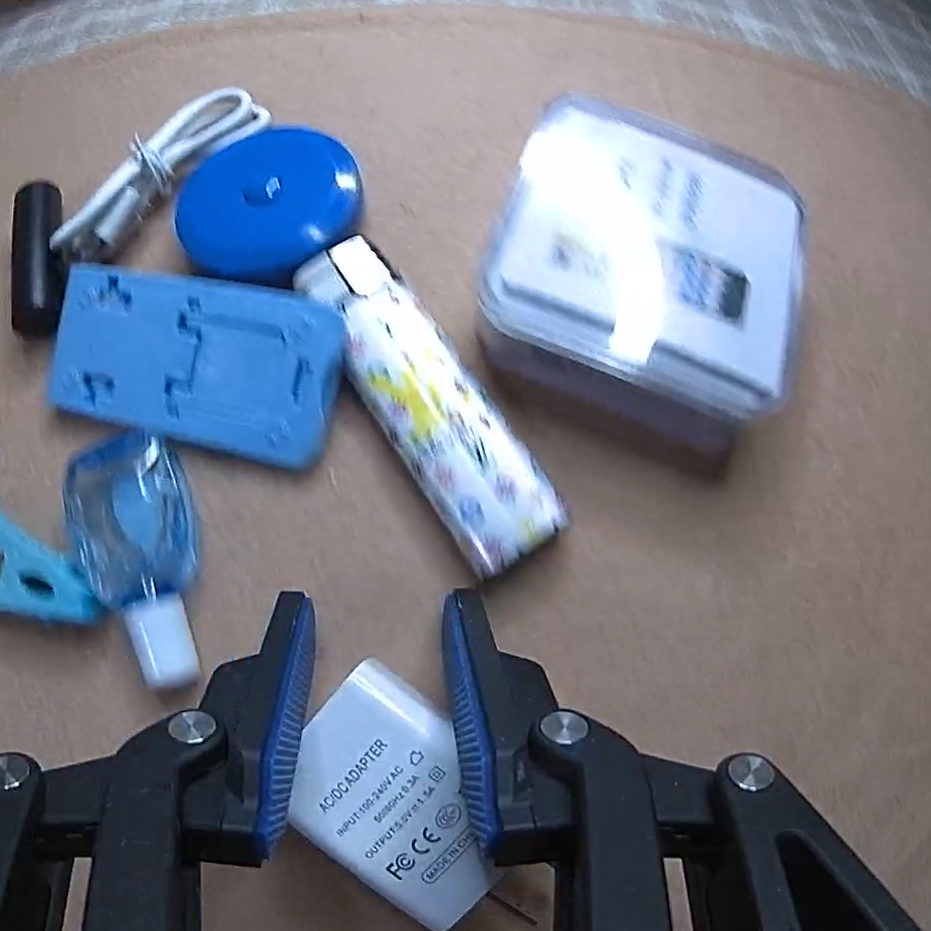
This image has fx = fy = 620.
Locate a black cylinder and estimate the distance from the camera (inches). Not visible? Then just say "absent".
column 35, row 257, 6.1 inches
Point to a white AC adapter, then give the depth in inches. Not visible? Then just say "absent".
column 394, row 788, 4.1 inches
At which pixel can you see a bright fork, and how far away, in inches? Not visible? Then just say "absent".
absent
